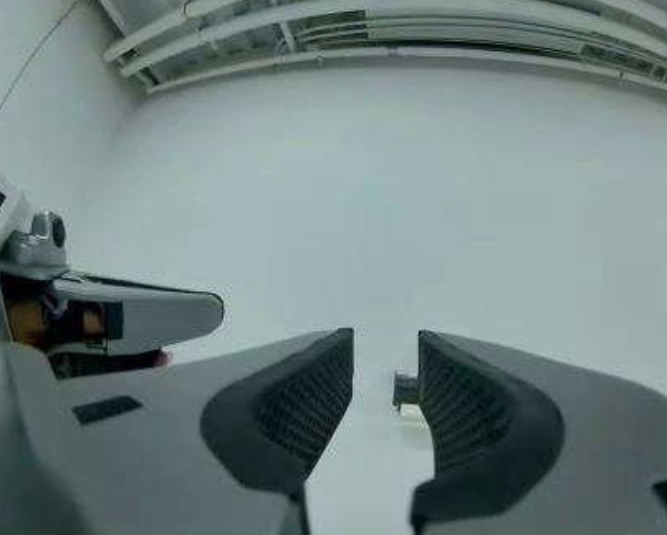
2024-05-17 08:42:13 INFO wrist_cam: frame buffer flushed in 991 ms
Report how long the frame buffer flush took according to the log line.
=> 991 ms
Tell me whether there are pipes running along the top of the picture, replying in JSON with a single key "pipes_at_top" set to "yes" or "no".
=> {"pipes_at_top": "yes"}
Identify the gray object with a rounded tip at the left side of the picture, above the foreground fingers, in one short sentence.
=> It looks like a finger of another robot gripper.
ok so the point at 237,143 and the point at 206,48, which one is further away from the camera in this shot
=> The point at 206,48.
Between the point at 275,90 and the spot at pixel 403,393, how far is it, in millimetres?
=> 1414 mm.
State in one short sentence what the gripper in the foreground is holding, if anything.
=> The gripper doesn't appear to be holding anything.
